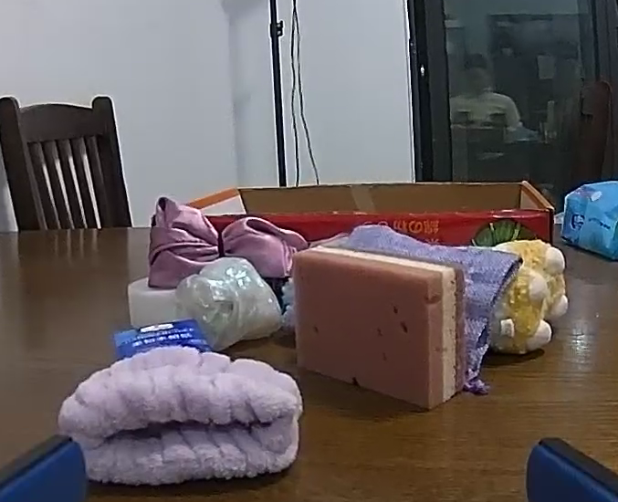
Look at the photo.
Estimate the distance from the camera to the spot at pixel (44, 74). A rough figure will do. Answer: 1.3 m
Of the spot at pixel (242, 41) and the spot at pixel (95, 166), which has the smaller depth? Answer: the spot at pixel (95, 166)
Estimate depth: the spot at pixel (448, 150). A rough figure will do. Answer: 2.2 m
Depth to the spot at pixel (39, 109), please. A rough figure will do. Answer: 1.2 m
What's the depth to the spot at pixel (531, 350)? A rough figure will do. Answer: 0.4 m
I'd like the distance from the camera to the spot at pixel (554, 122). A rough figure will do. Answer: 2.1 m
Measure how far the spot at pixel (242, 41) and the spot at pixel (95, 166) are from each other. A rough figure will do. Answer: 0.9 m
